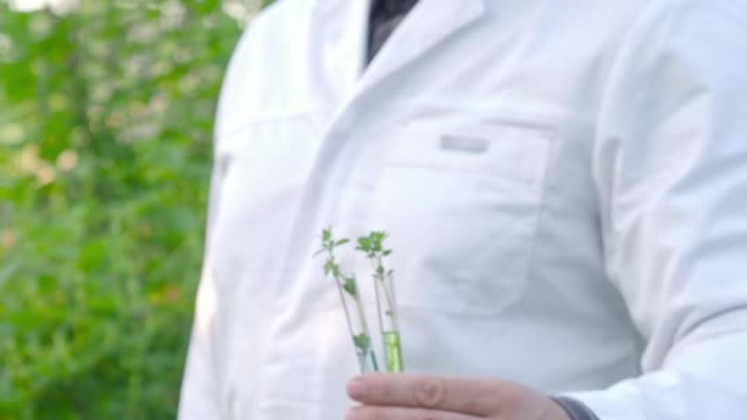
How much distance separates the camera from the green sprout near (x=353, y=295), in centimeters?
126.5 centimeters from the camera.
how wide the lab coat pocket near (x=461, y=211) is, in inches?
It's about 4.5 inches across.
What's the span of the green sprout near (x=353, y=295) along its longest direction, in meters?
It's about 0.091 meters long.
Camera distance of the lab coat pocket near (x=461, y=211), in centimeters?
Roughly 141.4 centimeters.
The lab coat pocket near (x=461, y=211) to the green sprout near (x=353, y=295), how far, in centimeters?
I'd say 17.6 centimeters.
